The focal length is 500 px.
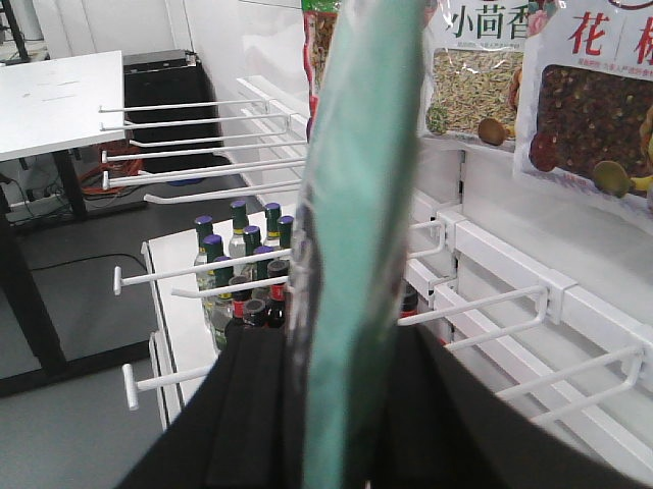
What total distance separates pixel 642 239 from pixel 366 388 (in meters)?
0.351

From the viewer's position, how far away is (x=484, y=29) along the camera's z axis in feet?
1.216

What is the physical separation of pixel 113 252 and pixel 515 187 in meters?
2.140

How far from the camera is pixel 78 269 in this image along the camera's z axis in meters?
2.177

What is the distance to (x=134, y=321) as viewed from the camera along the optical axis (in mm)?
1820

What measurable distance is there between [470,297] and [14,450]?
1398mm

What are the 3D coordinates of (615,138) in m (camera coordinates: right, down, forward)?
(0.167, -0.049, 0.291)

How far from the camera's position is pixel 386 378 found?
3.48 inches

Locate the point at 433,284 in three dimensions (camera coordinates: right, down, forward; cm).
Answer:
(12.8, 7.2, 59.8)

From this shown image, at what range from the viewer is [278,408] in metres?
0.084

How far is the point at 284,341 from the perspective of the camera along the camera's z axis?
0.324ft

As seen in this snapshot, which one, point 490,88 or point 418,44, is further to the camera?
point 490,88

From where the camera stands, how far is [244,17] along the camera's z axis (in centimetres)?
123.3

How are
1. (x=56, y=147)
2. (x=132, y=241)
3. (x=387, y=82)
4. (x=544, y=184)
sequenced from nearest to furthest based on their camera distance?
(x=387, y=82)
(x=544, y=184)
(x=56, y=147)
(x=132, y=241)

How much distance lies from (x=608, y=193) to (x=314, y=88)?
1.173ft

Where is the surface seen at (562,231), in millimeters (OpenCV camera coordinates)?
(198, 6, 421)

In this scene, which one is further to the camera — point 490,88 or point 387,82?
point 490,88

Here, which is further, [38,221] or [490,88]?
[38,221]

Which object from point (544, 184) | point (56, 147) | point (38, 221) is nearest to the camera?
point (544, 184)

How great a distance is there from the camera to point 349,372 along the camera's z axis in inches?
2.98

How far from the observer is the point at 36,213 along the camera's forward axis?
2.585 metres

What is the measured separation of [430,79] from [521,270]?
183mm

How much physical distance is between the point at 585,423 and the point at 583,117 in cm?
26.2
